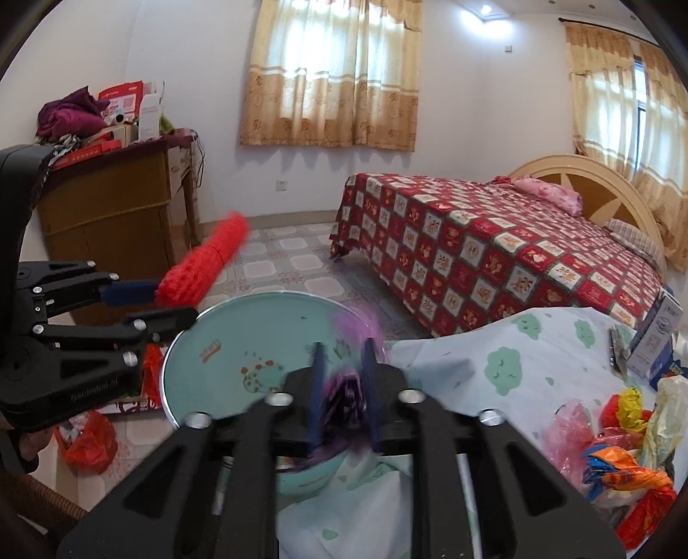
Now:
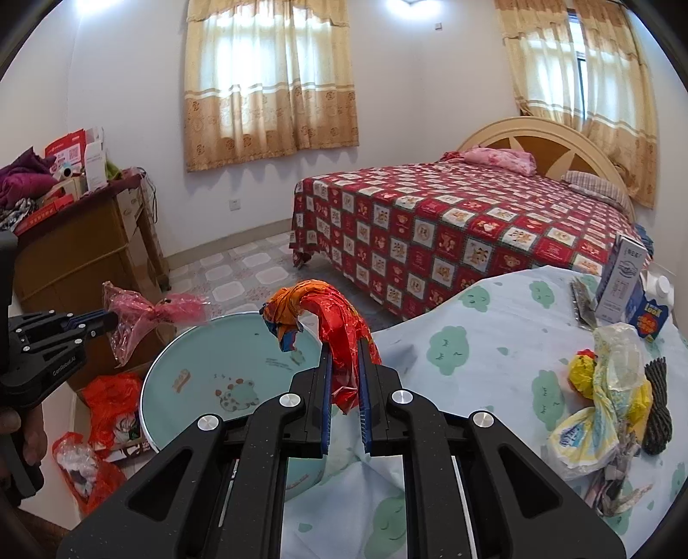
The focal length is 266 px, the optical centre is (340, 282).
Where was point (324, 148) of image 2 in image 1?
[379, 147]
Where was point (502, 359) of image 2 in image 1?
[548, 389]
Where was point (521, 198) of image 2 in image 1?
[567, 236]
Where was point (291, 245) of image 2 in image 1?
[332, 237]
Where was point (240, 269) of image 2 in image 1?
[275, 250]
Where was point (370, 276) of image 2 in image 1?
[407, 283]
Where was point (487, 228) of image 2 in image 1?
[536, 259]
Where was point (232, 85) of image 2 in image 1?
[299, 68]
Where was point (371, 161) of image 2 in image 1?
[424, 170]
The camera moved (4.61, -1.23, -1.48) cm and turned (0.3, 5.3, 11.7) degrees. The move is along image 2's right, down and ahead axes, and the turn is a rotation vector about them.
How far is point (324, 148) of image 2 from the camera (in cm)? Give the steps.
Same point in image 1: (379, 147)
Lens distortion: too large to triangulate
Depth ≈ 211.5 cm
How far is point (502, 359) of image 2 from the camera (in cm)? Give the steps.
Same point in image 1: (548, 389)
Lens distortion: too large to triangulate
Depth ≈ 22.6 cm
